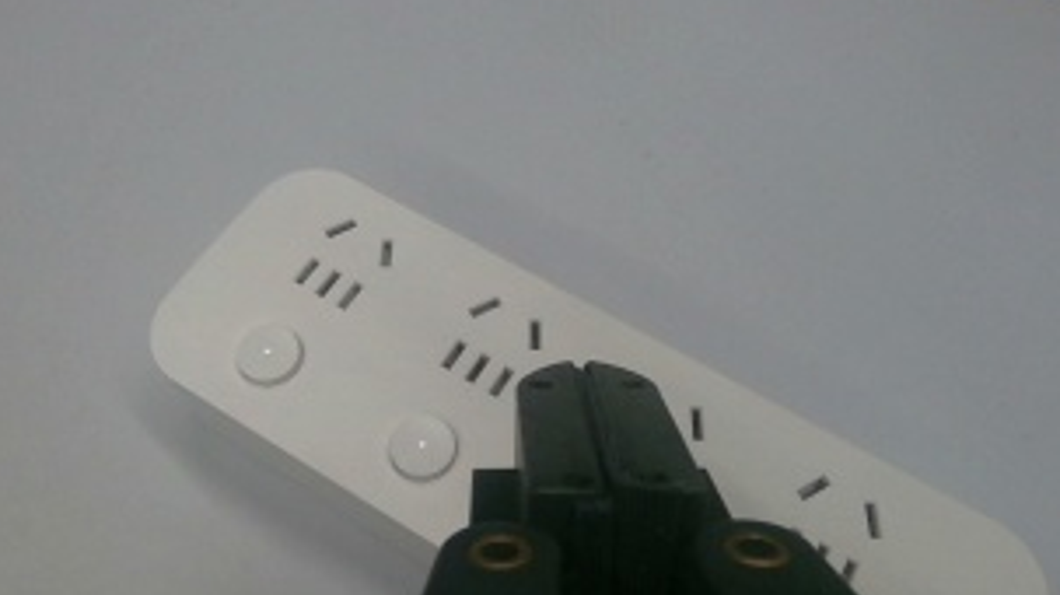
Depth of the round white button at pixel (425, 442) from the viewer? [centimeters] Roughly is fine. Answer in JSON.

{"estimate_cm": 16}

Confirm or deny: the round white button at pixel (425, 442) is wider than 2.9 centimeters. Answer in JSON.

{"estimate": false}

